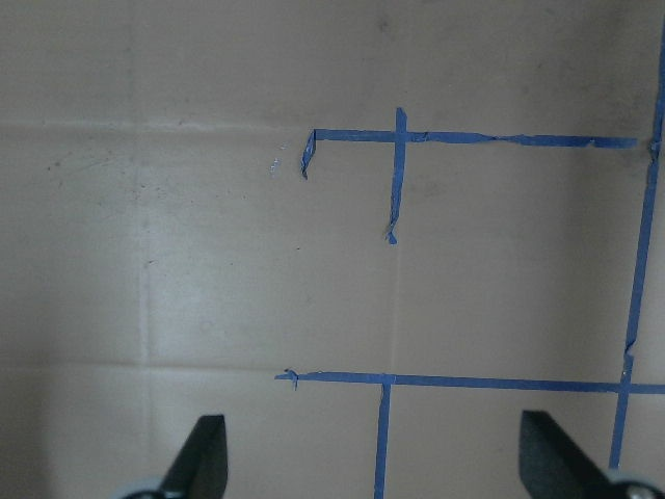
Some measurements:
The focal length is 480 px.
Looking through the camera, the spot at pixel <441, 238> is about 47.1cm away.
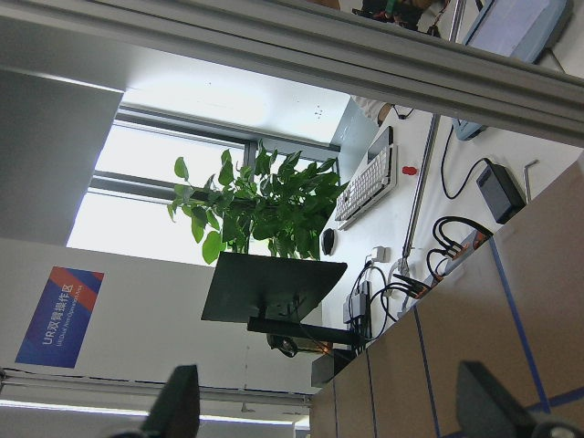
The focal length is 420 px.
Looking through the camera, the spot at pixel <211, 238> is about 314.4cm away.
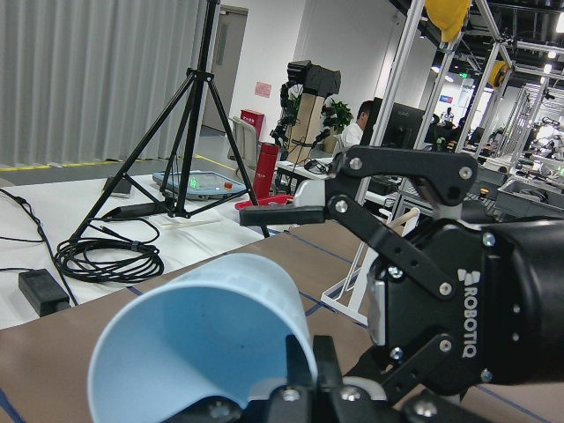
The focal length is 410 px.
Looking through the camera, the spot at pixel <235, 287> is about 14.2cm away.
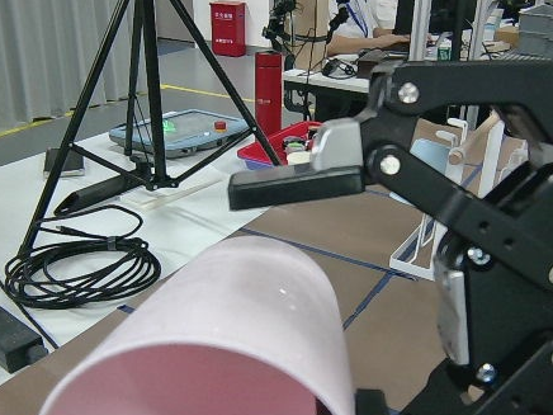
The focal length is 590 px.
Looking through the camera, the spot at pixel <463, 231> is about 16.3cm away.
